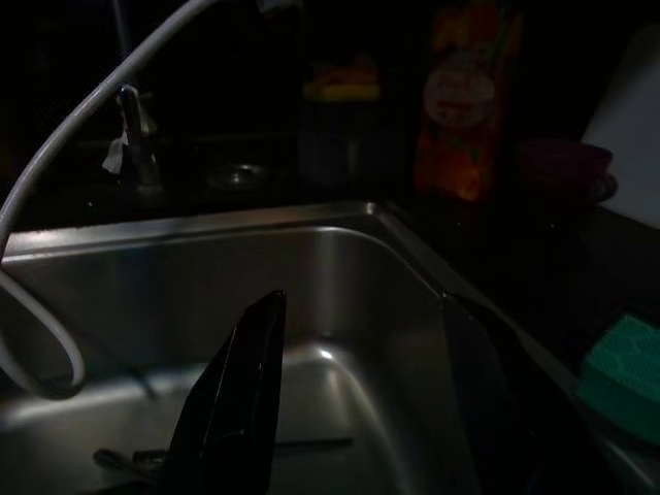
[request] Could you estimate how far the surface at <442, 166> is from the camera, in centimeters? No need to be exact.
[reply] 48cm.
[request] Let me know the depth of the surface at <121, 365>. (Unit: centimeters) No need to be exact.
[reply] 47cm.
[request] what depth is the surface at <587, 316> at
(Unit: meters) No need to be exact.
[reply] 0.29m.
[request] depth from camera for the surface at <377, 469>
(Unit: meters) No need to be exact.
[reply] 0.40m.
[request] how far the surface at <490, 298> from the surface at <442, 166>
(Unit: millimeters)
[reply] 211mm.
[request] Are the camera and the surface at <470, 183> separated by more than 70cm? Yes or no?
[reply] No.
